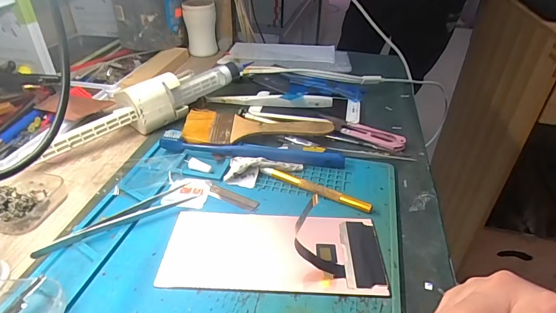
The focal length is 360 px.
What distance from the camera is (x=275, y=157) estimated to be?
1.179ft

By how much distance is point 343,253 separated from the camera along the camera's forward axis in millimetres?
271

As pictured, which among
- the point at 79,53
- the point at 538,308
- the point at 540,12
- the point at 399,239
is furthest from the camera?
the point at 540,12

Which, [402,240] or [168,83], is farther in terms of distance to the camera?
[168,83]

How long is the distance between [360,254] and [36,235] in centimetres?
25.7

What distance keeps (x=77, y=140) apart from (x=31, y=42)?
0.677ft

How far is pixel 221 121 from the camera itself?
408mm

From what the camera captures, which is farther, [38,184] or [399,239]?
[38,184]

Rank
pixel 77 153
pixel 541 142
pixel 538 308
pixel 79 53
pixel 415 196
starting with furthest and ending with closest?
pixel 541 142 → pixel 79 53 → pixel 77 153 → pixel 415 196 → pixel 538 308

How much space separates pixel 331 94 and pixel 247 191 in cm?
22.6

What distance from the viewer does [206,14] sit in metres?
0.586

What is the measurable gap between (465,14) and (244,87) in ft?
3.347

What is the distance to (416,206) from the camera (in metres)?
0.317

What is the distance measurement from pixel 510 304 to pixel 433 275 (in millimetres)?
91

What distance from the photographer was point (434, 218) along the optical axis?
30.7cm

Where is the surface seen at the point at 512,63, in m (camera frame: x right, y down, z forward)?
(0.523, -0.206, 0.827)

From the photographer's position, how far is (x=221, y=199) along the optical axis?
12.58 inches

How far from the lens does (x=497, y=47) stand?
2.972 feet

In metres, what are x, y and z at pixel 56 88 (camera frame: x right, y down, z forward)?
(-0.294, -0.090, 0.476)

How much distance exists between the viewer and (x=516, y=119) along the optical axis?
2.568 feet

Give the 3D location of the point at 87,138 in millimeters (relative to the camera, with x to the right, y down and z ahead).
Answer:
(-196, -19, 368)

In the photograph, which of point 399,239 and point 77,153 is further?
point 77,153

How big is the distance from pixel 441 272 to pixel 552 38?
64.8 centimetres
